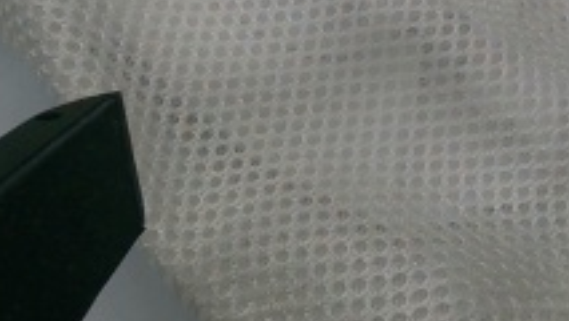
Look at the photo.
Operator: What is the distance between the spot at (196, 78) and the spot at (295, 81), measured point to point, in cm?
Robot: It comes to 2.3 cm.
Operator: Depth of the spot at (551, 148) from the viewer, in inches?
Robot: 5.2 in.
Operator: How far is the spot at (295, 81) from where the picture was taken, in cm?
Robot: Around 14.2 cm.
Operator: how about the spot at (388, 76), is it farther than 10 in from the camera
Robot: no
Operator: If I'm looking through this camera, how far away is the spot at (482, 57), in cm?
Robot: The camera is 14.1 cm from the spot at (482, 57).
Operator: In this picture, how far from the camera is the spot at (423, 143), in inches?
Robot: Estimated at 5.4 in.
